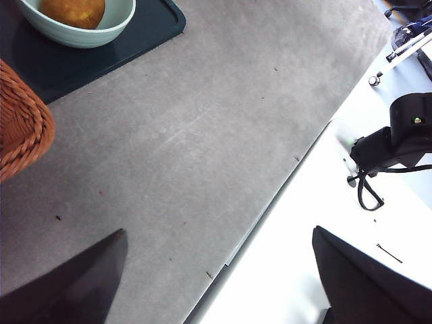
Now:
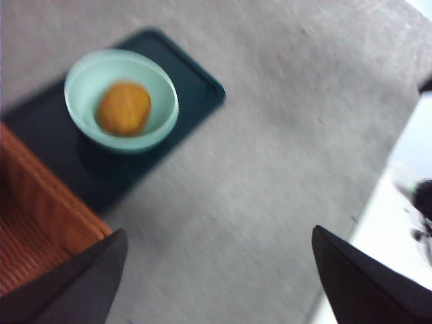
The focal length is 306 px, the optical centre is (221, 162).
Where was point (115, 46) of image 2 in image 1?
out of view
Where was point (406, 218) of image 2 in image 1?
[343, 166]
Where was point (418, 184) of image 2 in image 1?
[356, 139]
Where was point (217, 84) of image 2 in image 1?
[178, 10]
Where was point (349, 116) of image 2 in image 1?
[303, 72]
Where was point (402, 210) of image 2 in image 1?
[340, 160]
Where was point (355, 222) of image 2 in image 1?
[298, 163]
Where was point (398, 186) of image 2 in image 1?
[339, 139]
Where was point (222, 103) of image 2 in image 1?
[182, 31]
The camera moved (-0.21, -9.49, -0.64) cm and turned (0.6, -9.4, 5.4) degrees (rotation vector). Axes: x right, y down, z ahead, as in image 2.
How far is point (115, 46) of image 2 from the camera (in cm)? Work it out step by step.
In image 1: out of view, so can't triangulate
Depth ~ 44.5 cm
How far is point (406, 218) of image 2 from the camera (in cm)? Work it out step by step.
In image 1: (343, 166)
Lens distortion: small
Corrected for the turn = (343, 166) rotated by (-0.6, 9.4, -5.4) degrees = (406, 155)
Disparity in y = 155 - 218 = -63 px
Pixels from centre = 155 - 162 = -7 px
Depth = (focal length * move down - pixels from centre * move ahead) / disparity = (306 * (-9.49) - (-7) * (-0.64)) / (-63) = (-2903.94 - 4.48) / (-63) = -2908.42 / (-63) = 46.2 cm
